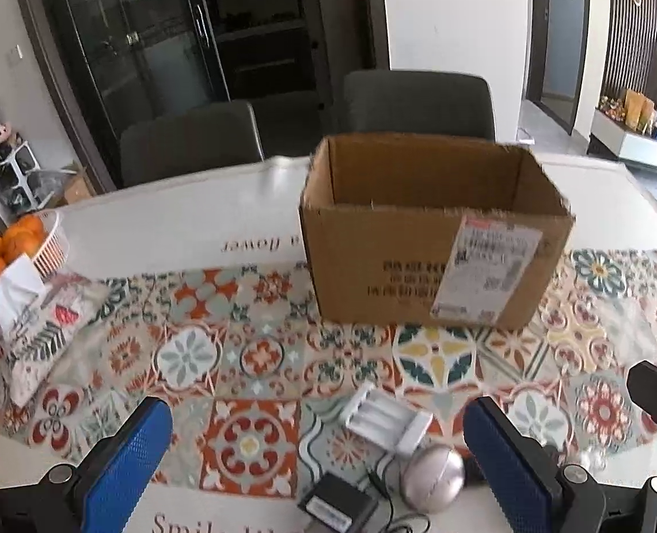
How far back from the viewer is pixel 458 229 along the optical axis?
10.75 inches

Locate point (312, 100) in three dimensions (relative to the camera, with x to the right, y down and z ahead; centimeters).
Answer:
(-13.4, -155.8, 306.2)

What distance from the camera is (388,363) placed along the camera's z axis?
0.351 m

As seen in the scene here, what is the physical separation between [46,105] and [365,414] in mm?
2014

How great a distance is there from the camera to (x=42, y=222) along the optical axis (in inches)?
23.07

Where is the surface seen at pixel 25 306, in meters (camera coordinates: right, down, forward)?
(-0.433, 0.045, 0.366)

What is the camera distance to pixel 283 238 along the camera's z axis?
512 mm

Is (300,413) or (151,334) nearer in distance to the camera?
(300,413)

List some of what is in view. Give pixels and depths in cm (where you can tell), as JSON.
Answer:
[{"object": "open cardboard box", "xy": [430, 237], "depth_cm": 28.5}, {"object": "tissue pouch", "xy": [33, 311], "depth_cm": 36.9}, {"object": "white battery charger", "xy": [388, 417], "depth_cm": 30.1}, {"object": "tangled cable", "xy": [338, 504]}]

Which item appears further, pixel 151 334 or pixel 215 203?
pixel 215 203

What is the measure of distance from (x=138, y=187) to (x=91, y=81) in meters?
1.219

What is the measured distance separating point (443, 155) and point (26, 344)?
58.8 cm

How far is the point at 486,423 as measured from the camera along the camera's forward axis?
0.297 feet

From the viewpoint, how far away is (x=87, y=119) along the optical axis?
56.78 inches

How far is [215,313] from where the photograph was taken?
1.392ft

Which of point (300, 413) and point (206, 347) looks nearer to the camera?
point (300, 413)

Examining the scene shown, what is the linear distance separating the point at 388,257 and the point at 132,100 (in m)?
1.756

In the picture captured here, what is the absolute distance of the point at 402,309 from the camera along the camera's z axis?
0.356 metres
